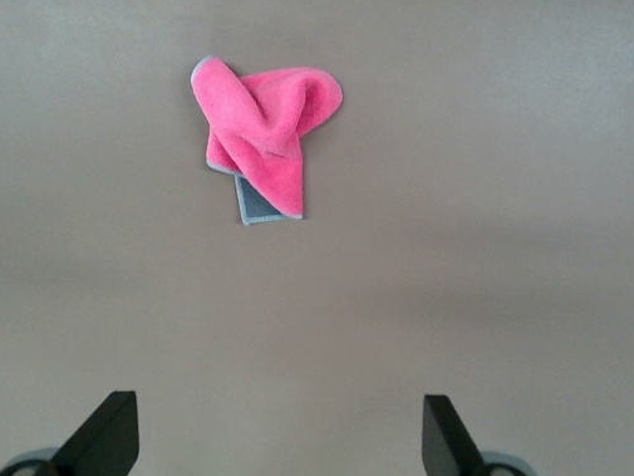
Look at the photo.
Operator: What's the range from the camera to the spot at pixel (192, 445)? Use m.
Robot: roughly 0.652m
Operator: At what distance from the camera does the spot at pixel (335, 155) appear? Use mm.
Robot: roughly 555mm
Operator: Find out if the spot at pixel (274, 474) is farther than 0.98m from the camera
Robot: no
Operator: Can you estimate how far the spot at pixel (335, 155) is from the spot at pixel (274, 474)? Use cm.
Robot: roughly 44.0cm
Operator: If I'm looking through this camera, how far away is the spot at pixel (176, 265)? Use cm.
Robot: roughly 58.5cm
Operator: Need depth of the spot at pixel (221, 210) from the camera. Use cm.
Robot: roughly 56.9cm
